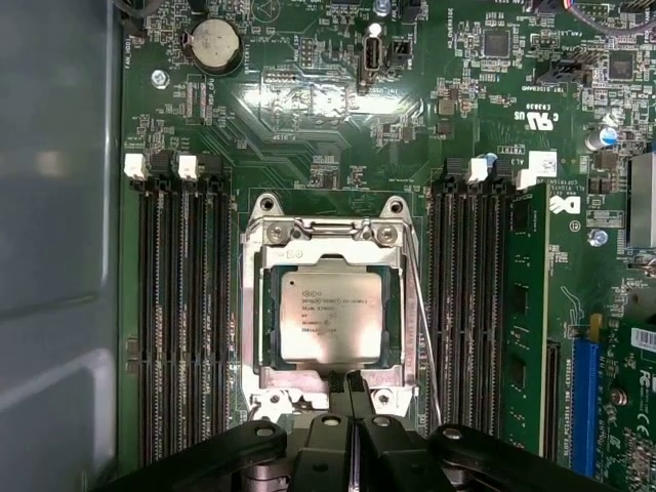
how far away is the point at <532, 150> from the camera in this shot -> 18.3 centimetres
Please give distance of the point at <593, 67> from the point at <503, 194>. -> 7.7 centimetres
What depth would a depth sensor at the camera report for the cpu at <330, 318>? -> 17.2 centimetres
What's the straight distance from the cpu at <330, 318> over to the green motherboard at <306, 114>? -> 8.9 centimetres
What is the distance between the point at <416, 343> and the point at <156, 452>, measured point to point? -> 12.4 centimetres
